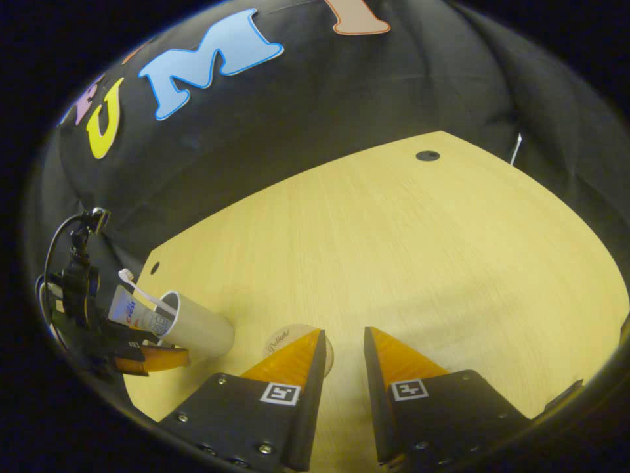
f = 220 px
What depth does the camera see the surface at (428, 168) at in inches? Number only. 14.0
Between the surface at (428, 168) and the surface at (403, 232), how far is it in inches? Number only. 7.9
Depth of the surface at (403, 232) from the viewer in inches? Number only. 10.5
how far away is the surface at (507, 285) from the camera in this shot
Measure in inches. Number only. 5.8
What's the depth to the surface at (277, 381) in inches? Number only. 3.0
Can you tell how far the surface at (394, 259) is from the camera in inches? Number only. 9.6
